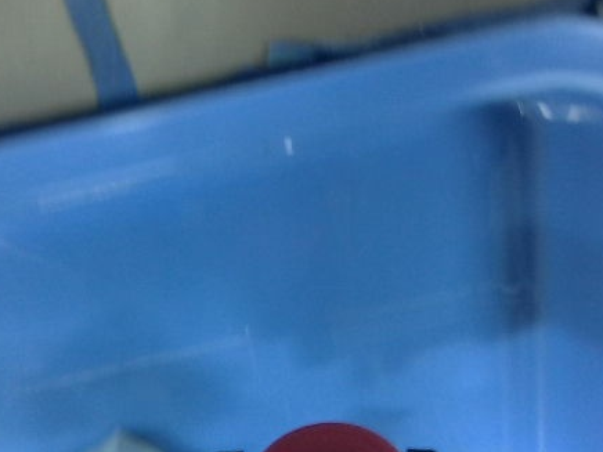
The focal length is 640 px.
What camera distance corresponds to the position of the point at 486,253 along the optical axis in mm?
205

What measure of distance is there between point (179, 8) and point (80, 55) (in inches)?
1.15

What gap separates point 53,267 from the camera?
19.1 cm

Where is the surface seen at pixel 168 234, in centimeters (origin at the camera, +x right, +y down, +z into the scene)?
(-4.0, 0.2, 19.1)

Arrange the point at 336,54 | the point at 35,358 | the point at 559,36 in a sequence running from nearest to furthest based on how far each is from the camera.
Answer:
the point at 559,36 → the point at 336,54 → the point at 35,358

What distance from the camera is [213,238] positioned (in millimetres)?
193

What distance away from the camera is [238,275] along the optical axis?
7.82 inches

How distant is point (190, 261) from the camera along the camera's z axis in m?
0.20

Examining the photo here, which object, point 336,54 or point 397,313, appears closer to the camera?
point 336,54

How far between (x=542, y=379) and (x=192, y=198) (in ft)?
0.44

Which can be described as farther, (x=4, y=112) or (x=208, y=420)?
(x=208, y=420)

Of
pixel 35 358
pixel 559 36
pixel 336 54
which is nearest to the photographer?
pixel 559 36

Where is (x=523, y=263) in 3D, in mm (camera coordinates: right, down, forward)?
(71, 12, 208)

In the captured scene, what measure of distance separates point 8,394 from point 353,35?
6.22 inches

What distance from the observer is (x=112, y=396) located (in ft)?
0.69

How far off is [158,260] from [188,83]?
5.4 cm

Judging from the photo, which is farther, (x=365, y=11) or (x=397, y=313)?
(x=397, y=313)

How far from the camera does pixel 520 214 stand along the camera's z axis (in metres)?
0.20

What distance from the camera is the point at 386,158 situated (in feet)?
0.62

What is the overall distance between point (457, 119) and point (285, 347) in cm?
9.0

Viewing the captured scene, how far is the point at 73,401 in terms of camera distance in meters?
0.21

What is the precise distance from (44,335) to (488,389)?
0.501 ft

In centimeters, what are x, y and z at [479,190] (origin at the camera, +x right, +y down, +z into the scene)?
(5.4, -1.1, 19.6)
